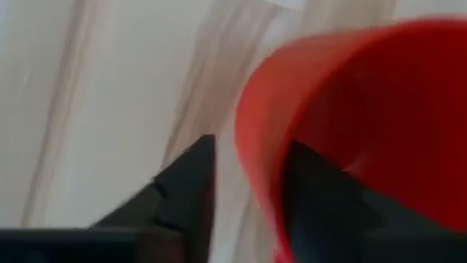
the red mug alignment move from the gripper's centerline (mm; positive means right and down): (66, -4)
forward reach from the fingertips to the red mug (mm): 28
